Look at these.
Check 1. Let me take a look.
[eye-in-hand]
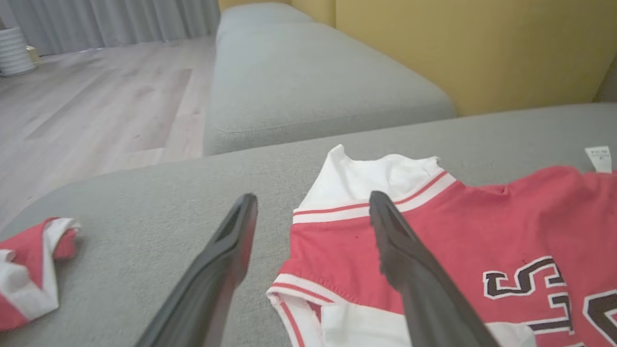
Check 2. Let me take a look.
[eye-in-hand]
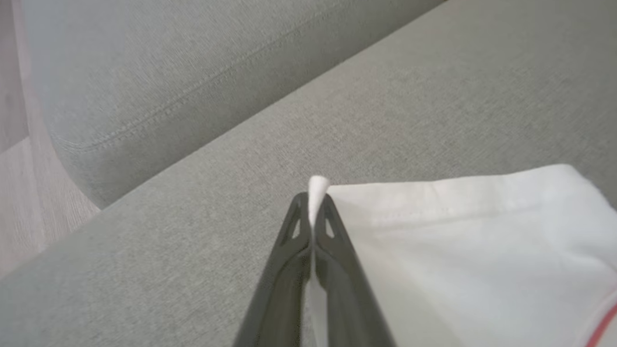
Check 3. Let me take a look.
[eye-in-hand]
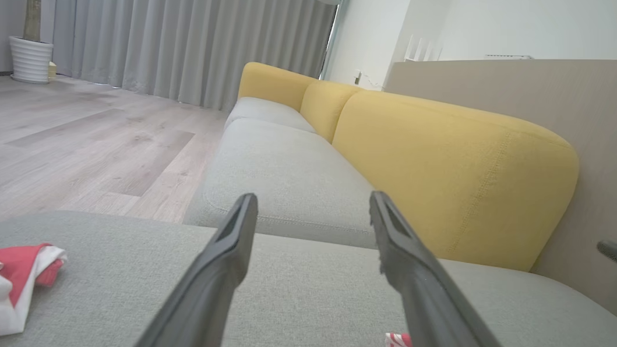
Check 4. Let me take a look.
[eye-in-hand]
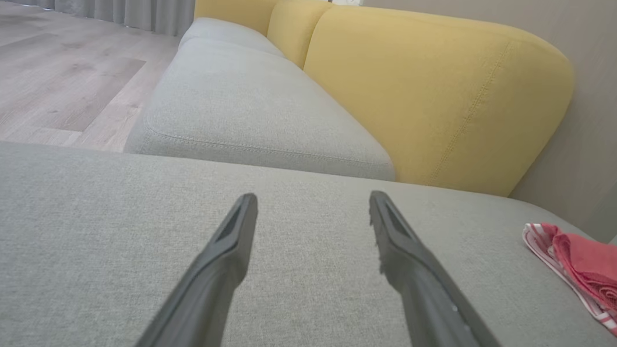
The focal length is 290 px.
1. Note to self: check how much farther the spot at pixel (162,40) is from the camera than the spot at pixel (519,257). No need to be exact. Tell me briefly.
Close to 2.46 metres.
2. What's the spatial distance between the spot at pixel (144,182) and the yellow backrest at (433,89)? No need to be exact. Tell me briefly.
Roughly 0.62 metres.
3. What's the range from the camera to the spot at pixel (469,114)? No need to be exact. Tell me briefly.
Somewhere near 0.58 metres.
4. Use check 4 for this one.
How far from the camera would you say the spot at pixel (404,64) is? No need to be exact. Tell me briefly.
Looks like 0.76 metres.
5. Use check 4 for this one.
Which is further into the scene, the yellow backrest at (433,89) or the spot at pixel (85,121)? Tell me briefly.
the spot at pixel (85,121)
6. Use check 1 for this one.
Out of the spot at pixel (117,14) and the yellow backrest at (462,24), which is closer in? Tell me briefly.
The yellow backrest at (462,24) is in front.
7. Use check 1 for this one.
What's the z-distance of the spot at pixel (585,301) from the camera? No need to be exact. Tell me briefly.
It's about 0.19 metres away.
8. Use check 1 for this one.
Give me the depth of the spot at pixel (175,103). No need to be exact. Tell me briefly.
I'd estimate 1.59 metres.
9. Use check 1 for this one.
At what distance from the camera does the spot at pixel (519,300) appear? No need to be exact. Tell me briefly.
That's 0.19 metres.
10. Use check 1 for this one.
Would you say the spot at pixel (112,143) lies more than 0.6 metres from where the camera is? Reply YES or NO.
YES
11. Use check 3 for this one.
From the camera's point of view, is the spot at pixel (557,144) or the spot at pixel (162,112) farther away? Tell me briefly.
The spot at pixel (162,112).
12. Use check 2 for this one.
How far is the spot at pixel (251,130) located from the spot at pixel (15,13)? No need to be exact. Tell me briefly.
Straight line: 1.73 metres.
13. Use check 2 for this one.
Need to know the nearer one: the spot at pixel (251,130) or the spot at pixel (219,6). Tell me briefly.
I'd say the spot at pixel (251,130).
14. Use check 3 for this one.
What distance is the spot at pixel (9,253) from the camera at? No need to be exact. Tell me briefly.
It's about 0.26 metres away.
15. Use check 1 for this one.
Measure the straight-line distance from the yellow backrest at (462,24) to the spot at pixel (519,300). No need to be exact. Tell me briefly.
Just about 0.65 metres.
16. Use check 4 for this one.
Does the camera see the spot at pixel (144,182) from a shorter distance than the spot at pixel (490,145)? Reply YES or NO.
YES
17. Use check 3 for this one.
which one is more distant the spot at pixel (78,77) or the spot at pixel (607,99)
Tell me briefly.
That's the spot at pixel (78,77).
